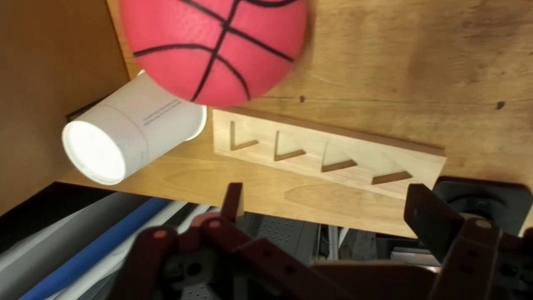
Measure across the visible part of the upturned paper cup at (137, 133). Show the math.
True size: about 6.6 cm
Edge pixels: (111, 94), (155, 159)
Apparent size = sqrt((155 - 111)^2 + (159 - 94)^2) = 78 px
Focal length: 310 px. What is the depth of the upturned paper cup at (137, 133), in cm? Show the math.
Depth = focal length * true size / apparent size = 310 * 6.6 / 78 = 26.2 cm
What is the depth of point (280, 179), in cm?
33.7
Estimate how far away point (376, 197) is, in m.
0.308
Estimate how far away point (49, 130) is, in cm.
26.5
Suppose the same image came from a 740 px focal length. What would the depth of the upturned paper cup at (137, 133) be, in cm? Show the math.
Depth = focal length * true size / apparent size = 740 * 6.6 / 78 = 62.6 cm
